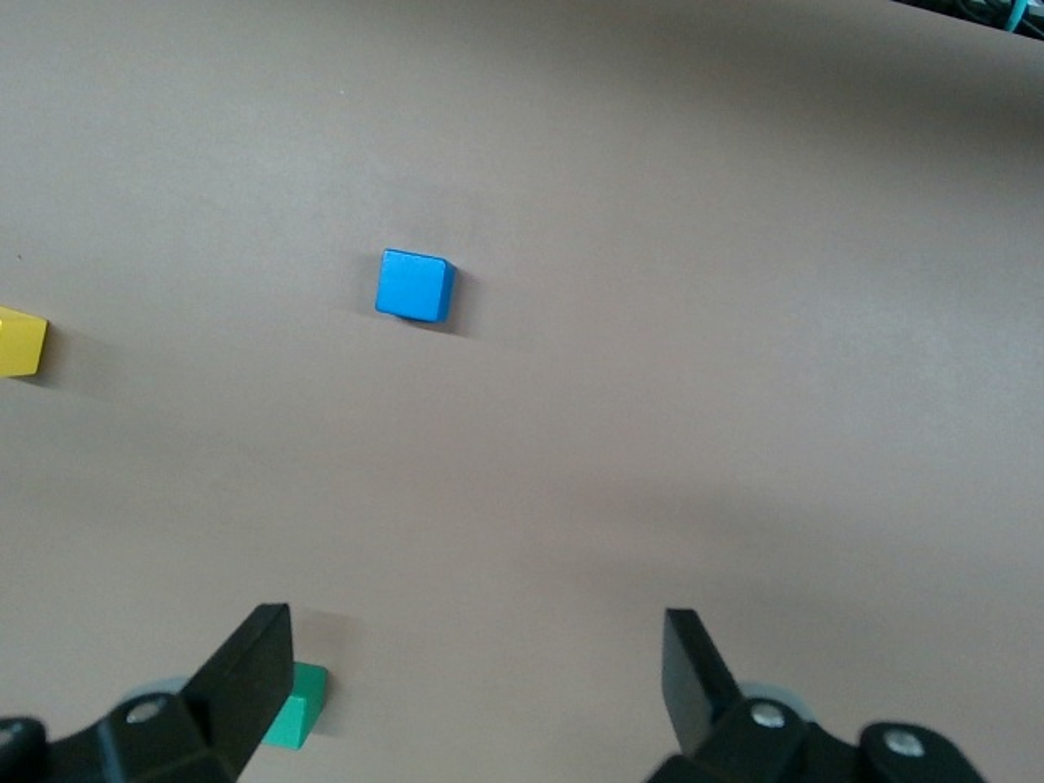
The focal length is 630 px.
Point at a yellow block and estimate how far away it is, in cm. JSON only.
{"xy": [23, 330], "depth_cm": 52.5}
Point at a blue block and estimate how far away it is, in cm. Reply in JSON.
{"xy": [415, 289], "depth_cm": 48.9}
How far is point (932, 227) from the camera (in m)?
0.516
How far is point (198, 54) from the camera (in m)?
0.517
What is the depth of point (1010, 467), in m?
0.536
